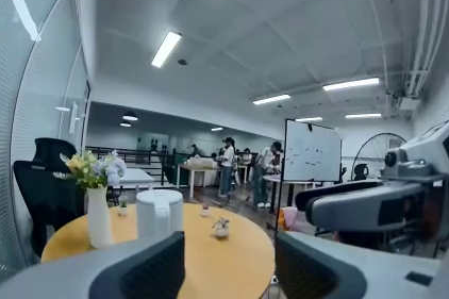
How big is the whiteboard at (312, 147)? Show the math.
Physical span ≈ 80.1 cm
Edge pixels: (310, 181), (314, 125)
Span in the image = √((314 − 310)² + (181 − 125)²) = 56 px
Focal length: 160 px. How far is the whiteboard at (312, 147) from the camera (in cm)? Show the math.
Distance from the camera = focal length × physical span ÷ span in the image = 160 × 80.1 ÷ 56 = 228.9 cm
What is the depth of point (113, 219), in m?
0.68
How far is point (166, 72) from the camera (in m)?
3.66
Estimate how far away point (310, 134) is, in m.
2.15
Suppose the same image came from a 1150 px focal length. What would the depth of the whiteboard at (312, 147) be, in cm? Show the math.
Distance from the camera = focal length × physical span ÷ span in the image = 1150 × 80.1 ÷ 56 = 1644.9 cm
